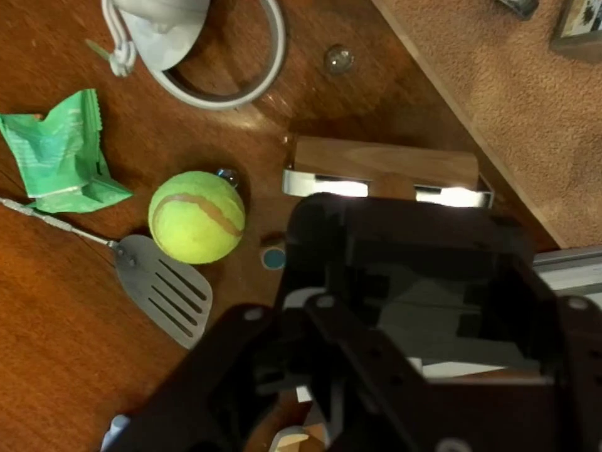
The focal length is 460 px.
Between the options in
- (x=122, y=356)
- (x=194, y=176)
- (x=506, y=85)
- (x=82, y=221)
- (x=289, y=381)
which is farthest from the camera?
(x=122, y=356)

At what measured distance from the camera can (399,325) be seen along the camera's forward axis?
0.483ft

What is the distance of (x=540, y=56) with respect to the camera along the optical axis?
0.328m

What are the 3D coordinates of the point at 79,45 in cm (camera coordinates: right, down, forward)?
(-14.7, -12.1, 32.2)

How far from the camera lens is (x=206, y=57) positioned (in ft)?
1.069

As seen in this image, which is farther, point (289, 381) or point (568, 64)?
point (568, 64)

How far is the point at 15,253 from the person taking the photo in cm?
36.1

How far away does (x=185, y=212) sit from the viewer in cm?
29.7

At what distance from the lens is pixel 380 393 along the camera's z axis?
0.269ft

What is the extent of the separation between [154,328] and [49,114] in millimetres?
177

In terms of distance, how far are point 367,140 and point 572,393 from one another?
11.14 inches

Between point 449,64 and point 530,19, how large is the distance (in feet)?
0.212

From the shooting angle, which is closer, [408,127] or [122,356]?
[408,127]

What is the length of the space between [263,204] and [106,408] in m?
0.222

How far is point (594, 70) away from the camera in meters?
0.331

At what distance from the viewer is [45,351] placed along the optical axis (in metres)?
0.385

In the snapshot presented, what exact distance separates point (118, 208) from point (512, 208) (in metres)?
0.306

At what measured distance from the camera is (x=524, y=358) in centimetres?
13.6

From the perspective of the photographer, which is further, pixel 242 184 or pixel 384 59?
pixel 242 184

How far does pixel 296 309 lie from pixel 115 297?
0.937ft

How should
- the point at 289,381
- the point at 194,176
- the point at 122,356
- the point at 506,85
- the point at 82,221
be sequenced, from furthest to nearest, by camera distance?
the point at 122,356 → the point at 82,221 → the point at 506,85 → the point at 194,176 → the point at 289,381

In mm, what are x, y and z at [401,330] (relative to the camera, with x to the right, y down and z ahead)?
(33, 34, 148)

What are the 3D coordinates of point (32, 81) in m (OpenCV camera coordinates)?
(-0.181, -0.098, 0.327)
